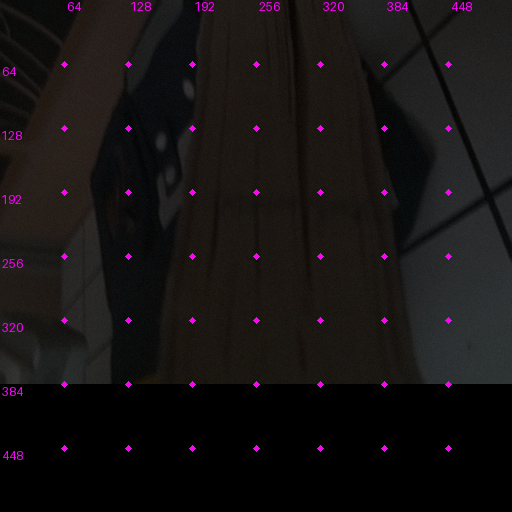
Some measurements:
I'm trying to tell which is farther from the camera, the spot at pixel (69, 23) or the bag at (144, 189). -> the spot at pixel (69, 23)
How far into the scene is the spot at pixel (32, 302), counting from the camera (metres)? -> 0.955 m
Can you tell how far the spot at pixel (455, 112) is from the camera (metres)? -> 0.314 m
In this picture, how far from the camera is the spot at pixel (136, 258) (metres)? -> 0.495 m
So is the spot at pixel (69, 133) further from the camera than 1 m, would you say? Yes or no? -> no
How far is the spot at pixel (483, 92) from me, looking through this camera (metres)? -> 0.300 m
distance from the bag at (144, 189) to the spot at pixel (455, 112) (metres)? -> 0.259 m
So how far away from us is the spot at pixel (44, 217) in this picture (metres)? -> 0.917 m
